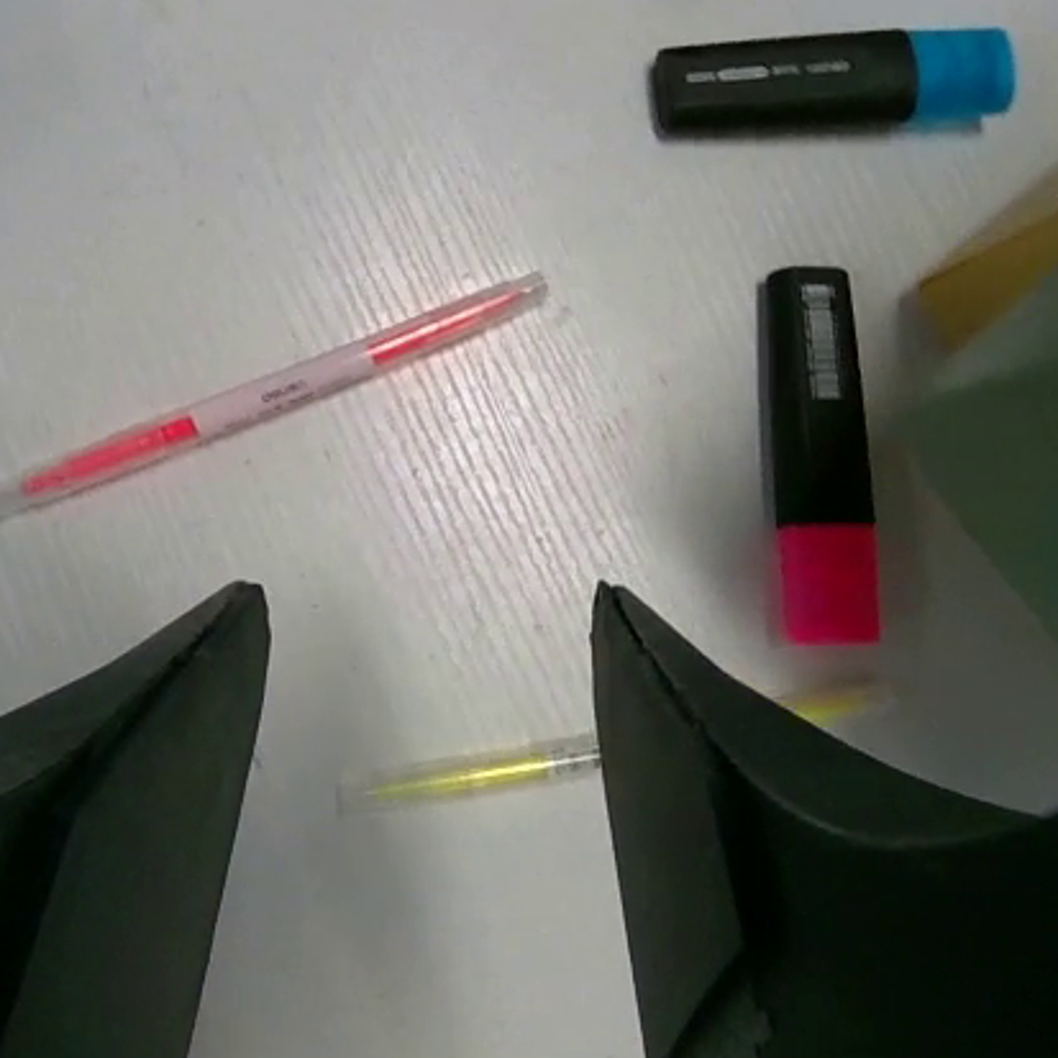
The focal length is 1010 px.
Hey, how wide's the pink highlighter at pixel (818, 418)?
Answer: 1.0 in.
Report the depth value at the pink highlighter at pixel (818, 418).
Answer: 10.7 in.
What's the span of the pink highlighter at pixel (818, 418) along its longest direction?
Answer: 4.1 in.
